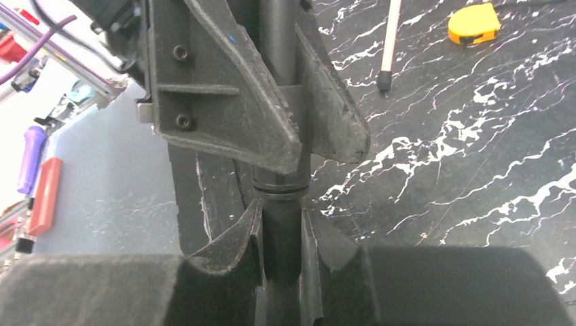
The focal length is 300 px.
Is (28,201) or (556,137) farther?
(28,201)

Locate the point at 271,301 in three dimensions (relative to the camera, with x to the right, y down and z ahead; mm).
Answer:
(-8, 60, 131)

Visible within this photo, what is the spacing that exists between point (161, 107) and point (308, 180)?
7.2 centimetres

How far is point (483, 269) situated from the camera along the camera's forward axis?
0.033 metres

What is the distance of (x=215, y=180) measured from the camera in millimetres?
493

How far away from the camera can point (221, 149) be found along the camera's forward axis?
0.378 feet

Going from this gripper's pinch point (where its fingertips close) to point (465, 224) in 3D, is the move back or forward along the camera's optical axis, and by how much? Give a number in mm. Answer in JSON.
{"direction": "forward", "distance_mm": 156}

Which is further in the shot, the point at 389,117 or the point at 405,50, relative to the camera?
the point at 405,50

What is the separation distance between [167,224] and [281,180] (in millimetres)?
433

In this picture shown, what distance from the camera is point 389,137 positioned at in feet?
1.284

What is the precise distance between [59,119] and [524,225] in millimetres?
1102

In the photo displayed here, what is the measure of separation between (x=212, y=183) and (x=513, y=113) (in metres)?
0.426

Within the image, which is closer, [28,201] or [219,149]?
[219,149]

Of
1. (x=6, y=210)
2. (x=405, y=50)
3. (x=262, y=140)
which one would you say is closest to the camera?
(x=262, y=140)

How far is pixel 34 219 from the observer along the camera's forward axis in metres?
0.645

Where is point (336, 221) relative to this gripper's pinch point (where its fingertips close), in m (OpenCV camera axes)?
(0.062, 0.050, 0.218)

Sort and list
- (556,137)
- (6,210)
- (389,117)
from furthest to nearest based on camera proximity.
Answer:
(6,210)
(389,117)
(556,137)

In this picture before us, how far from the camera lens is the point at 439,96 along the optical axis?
389 millimetres

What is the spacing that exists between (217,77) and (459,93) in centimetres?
36.7

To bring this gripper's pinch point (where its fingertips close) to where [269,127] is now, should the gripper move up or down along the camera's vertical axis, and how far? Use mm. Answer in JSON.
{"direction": "up", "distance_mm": 32}

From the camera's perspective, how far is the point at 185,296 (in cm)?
3.8

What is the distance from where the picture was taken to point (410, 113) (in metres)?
0.395

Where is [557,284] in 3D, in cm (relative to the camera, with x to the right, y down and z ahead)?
(23.4, 10.3, 25.4)

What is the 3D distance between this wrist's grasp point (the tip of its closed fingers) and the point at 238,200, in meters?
0.314

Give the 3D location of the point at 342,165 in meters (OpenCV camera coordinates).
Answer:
(0.074, -0.001, 0.402)

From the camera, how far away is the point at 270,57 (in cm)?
10.9

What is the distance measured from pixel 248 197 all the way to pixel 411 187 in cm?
23.1
